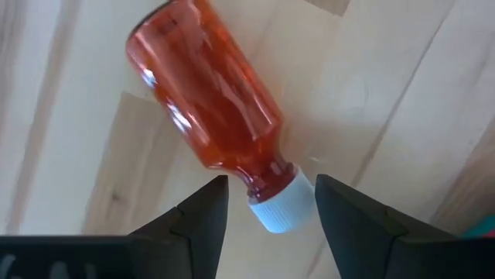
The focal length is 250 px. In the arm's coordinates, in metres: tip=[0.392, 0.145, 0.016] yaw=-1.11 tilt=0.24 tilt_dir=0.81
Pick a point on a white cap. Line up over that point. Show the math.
White cap: at (282, 212)
Where the gripper would land: (271, 183)
Error right in the picture ~ 0.005 m
Error up in the picture ~ -0.013 m
Picture right, in the arm's axes = (cos(yaw), sin(yaw)) = (cos(-1.11), sin(-1.11)) = (0.445, -0.896)
Picture up, in the arm's axes = (-sin(yaw), cos(yaw)) = (0.896, 0.445)
Move = error right * picture right + error up * picture up = 0.005 * (0.445, -0.896) + (-0.013) * (0.896, 0.445) = (-0.009, -0.010) m
Target = tip + move = (0.392, 0.145) + (-0.009, -0.010) = (0.383, 0.135) m
Distance to move = sqrt((-0.009)**2 + (-0.010)**2) = 0.013 m
Lined up already (within 0.02 m)? 0.013 < 0.02, so yes
